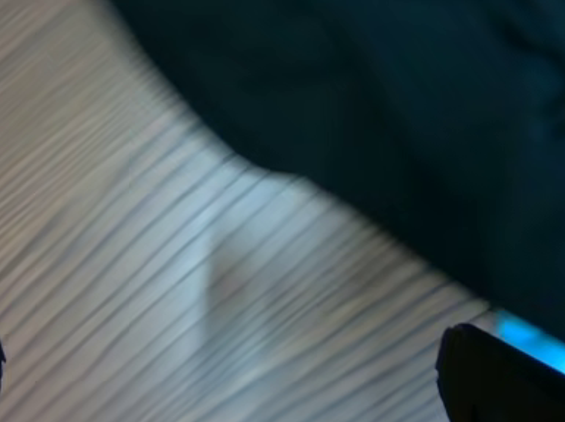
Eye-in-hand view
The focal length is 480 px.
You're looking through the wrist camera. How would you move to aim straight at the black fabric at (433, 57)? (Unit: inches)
3.5 inches to the right and 1.3 inches up, roughly.
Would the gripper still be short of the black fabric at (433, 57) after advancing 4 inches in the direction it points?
yes
